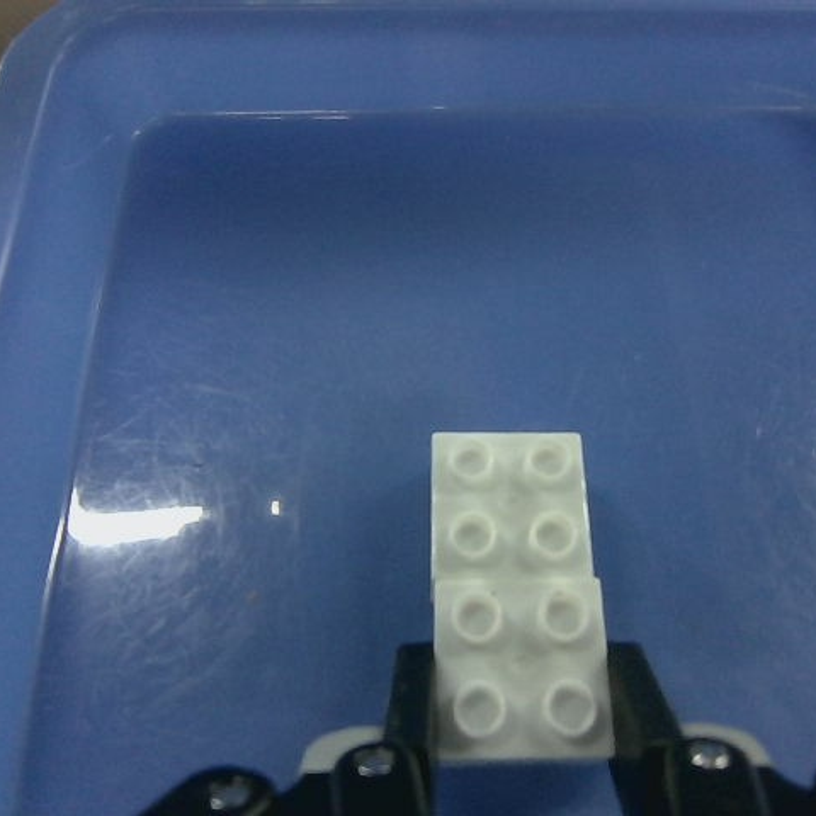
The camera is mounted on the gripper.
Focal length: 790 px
**Question:** What's the actual width across one of the white blocks, in centimeters?
**Answer:** 3.2 centimetres

**Question:** One of the white blocks — how long is it, in centimeters?
**Answer:** 6.3 centimetres

**Question:** What's the range from the camera to the white blocks, in centimeters?
**Answer:** 15.4 centimetres

